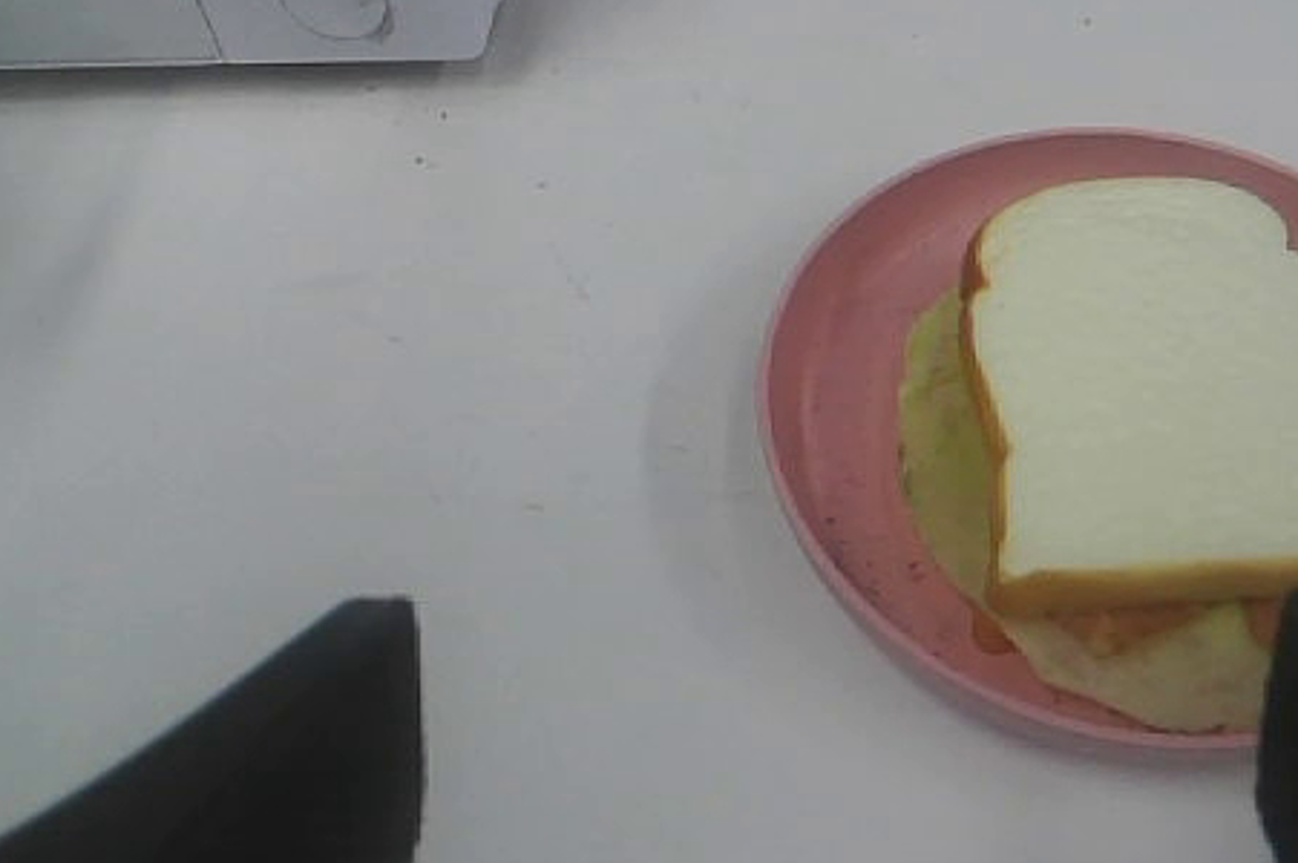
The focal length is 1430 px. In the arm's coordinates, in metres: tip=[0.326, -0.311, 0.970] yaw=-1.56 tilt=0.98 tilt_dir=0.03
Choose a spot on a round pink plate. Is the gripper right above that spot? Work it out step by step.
Round pink plate: at (885, 263)
Spot straight below the gripper: below the picture
Error right in the picture ≈ 0.016 m
Error up in the picture ≈ 0.234 m
Picture right, in the arm's axes = (cos(yaw), sin(yaw)) = (cos(-1.56), sin(-1.56)) = (0.011, -1.000)
Picture up, in the arm's axes = (-sin(yaw), cos(yaw)) = (1.000, 0.011)
Move = error right × picture right + error up × picture up = 0.016 × (0.011, -1.000) + 0.234 × (1.000, 0.011) = (0.234, -0.013) m
New position = tip + move = (0.326, -0.311) + (0.234, -0.013) = (0.560, -0.324) m
Distance to move = √(0.234² + (-0.013)²) = 0.234 m
Lined up (within 0.02 m)? 0.234 ≥ 0.02, so no
